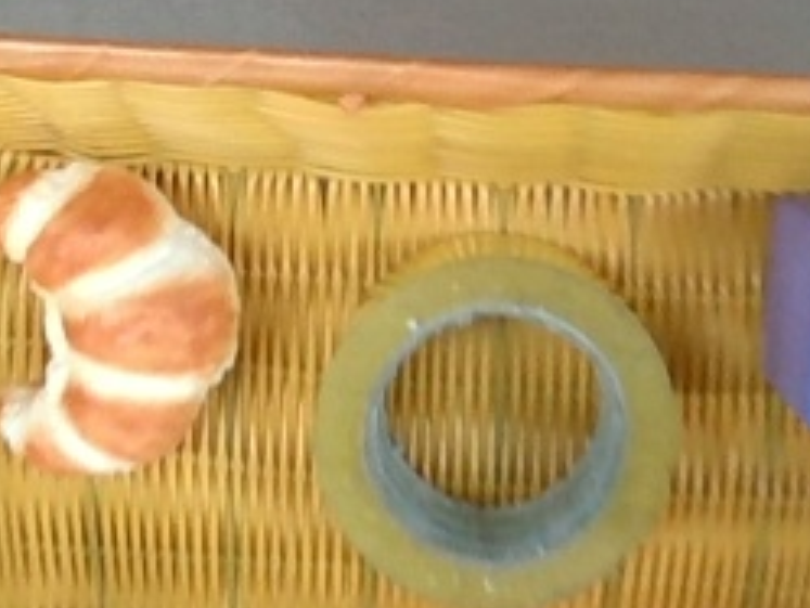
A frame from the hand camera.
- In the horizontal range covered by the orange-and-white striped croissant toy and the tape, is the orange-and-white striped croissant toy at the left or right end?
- left
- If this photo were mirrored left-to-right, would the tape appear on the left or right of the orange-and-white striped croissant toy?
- left
